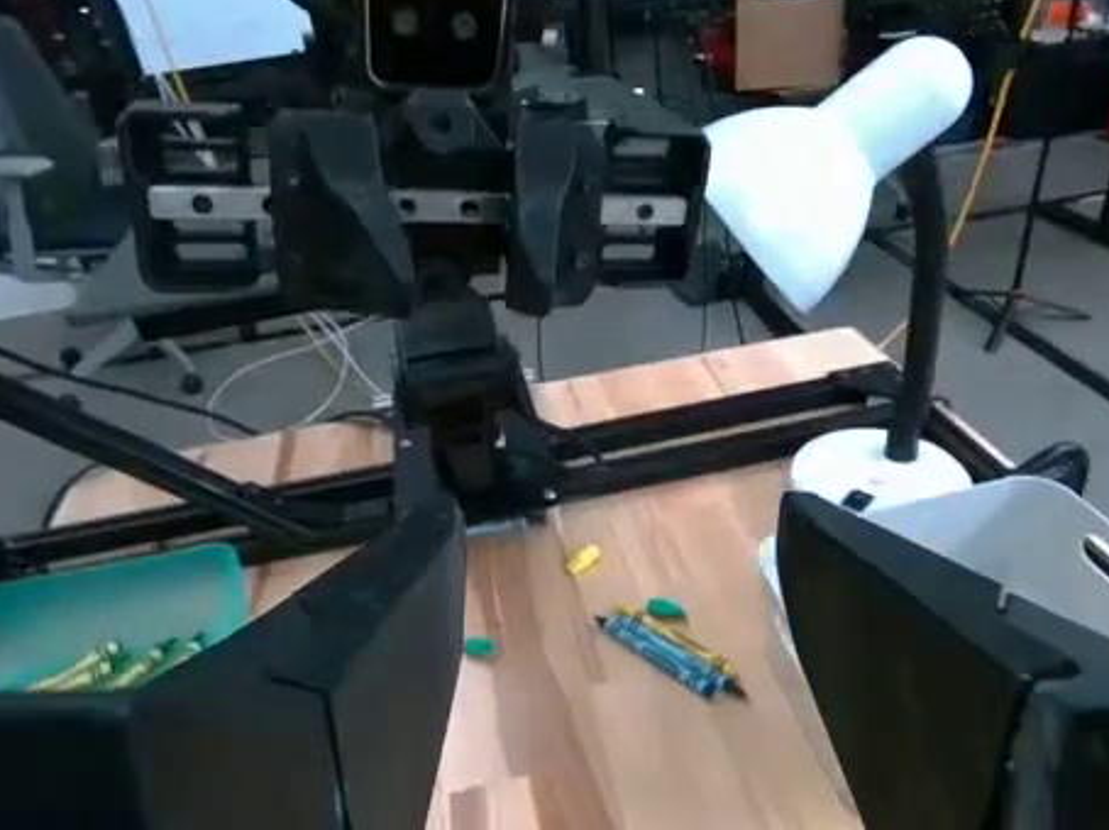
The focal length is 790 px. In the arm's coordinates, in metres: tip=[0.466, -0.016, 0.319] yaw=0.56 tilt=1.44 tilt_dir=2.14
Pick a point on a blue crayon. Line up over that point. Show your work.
Blue crayon: pixel (668, 655)
Going straight down, the gripper lands: below the image
Error right in the image ≈ 0.024 m
Error up in the image ≈ 0.258 m
Image right, in the arm's axes = (cos(yaw), sin(yaw)) = (cos(0.56), sin(0.56)) = (0.847, 0.531)
Image up, in the arm's axes = (-sin(yaw), cos(yaw)) = (-0.531, 0.847)
Move = error right · image right + error up · image up = 0.024 · (0.847, 0.531) + 0.258 · (-0.531, 0.847) = (-0.117, 0.231) m
Target = tip + move = (0.466, -0.016) + (-0.117, 0.231) = (0.349, 0.215) m
Distance to move = √((-0.117)² + 0.231²) = 0.259 m
Lined up before the move (within 0.02 m)? 0.259 ≥ 0.02, so no
